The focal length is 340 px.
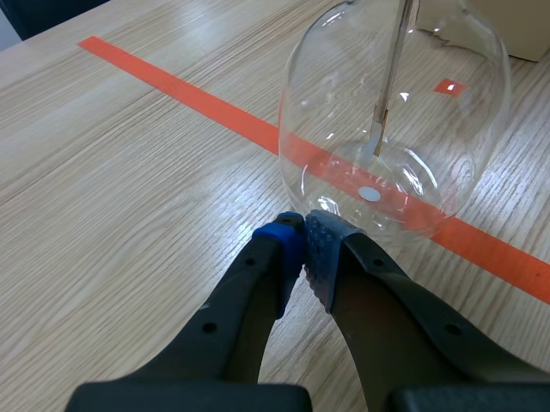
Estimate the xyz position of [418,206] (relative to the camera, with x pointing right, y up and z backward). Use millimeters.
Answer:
(75, 4, -179)

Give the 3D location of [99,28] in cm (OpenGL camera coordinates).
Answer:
(-18.5, 19.2, -34.7)

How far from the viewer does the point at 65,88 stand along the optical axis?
0.937ft

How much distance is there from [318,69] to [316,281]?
0.199m

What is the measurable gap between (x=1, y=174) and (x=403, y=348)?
0.897 feet

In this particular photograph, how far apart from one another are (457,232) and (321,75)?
0.156 m

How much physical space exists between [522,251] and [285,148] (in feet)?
0.453

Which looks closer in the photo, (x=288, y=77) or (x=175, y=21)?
(x=288, y=77)

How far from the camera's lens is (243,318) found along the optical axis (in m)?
0.071

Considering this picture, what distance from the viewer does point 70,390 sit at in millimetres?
143

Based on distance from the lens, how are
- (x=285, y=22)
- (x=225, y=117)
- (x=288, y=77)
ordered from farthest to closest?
(x=285, y=22)
(x=288, y=77)
(x=225, y=117)

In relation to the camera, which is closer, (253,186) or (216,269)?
(216,269)

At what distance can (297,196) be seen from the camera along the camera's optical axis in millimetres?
191

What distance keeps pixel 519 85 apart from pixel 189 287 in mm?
254

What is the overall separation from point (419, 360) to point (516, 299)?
4.32 inches

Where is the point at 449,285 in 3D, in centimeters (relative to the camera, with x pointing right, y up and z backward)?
(7.8, -3.3, -15.3)

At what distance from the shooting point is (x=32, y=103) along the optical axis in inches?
10.93

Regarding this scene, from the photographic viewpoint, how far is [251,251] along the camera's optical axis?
9.9 centimetres

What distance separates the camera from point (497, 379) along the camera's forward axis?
55mm

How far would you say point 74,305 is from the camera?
0.166 meters

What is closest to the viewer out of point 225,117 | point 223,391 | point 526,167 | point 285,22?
point 223,391

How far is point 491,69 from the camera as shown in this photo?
0.804 feet

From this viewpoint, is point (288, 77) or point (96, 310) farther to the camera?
point (288, 77)
